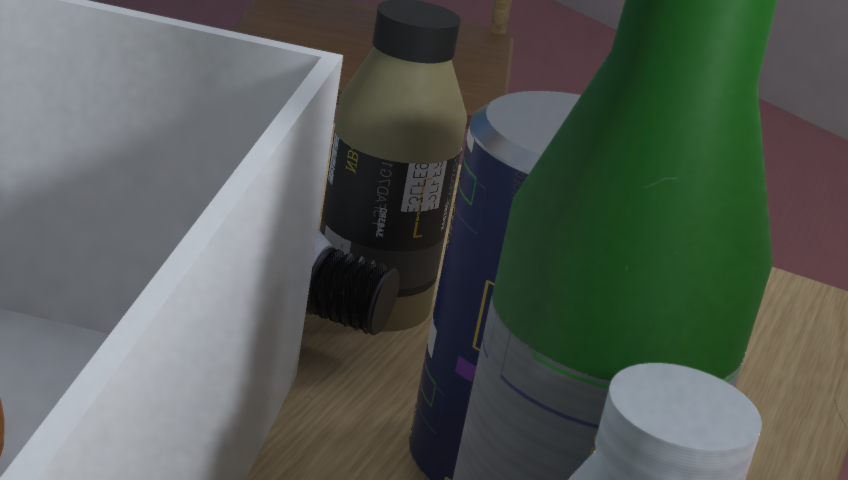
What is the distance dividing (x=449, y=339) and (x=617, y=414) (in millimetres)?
163

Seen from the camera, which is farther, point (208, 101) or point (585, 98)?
point (208, 101)

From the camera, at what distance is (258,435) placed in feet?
1.47

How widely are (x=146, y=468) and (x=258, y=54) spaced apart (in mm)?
173

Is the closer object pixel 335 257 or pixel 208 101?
pixel 208 101

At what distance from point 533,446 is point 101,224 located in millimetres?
216

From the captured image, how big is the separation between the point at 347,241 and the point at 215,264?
19.1 cm

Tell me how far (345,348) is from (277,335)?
8.2 cm

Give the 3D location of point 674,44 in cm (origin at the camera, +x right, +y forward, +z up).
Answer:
(5.1, 28.8, 4.0)

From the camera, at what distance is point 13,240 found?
48.9cm

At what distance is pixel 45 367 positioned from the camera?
1.554 ft

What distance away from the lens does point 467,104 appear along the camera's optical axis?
2.08 metres

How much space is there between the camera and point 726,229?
29.7 cm

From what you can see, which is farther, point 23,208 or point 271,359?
point 23,208

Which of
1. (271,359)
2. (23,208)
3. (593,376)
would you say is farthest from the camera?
(23,208)

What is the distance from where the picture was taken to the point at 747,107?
29.7 cm

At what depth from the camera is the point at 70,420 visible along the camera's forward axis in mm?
253

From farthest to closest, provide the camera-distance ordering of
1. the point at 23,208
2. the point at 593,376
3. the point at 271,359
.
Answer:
1. the point at 23,208
2. the point at 271,359
3. the point at 593,376

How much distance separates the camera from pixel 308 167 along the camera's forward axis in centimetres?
43.0

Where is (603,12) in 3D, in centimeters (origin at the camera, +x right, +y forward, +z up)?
(52.4, 415.4, 66.5)

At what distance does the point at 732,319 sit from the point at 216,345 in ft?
0.42

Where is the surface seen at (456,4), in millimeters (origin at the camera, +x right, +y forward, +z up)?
(94, 4092, 678)

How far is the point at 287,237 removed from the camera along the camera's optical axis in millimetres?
421
